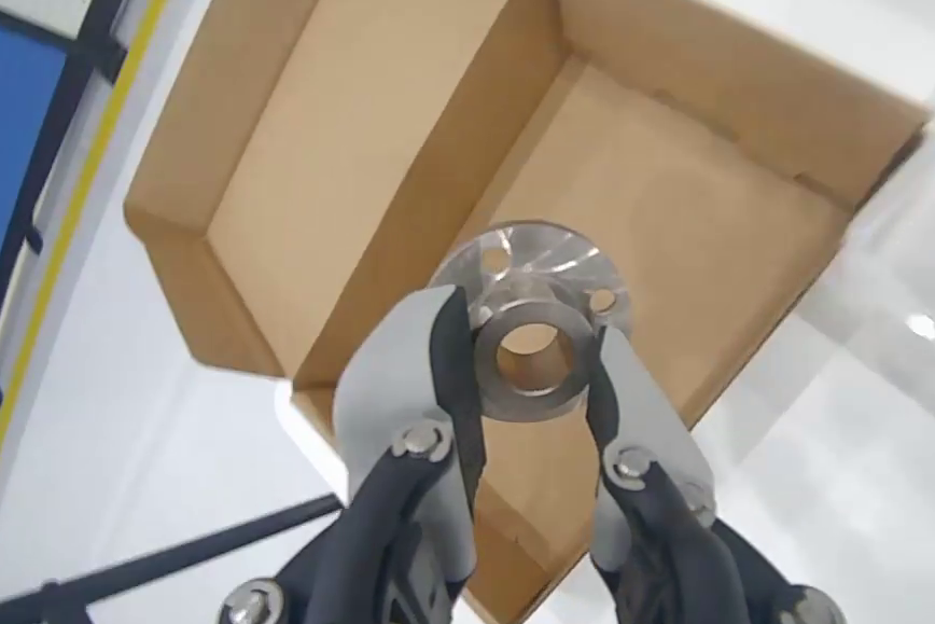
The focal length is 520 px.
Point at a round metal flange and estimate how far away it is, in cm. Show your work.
Pixel: (539, 287)
Opposite edges: (504, 225), (576, 403)
Apparent size = sqrt((576 - 504)^2 + (403 - 225)^2) = 192 px
True size ≈ 5.1 cm
Distance from the camera = focal length * true size / apparent size = 520 * 5.1 / 192 = 13.8 cm
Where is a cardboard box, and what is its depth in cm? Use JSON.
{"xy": [395, 81], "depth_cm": 32.4}
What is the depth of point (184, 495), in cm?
123.6
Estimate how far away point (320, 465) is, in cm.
41.8
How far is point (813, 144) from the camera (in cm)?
24.2
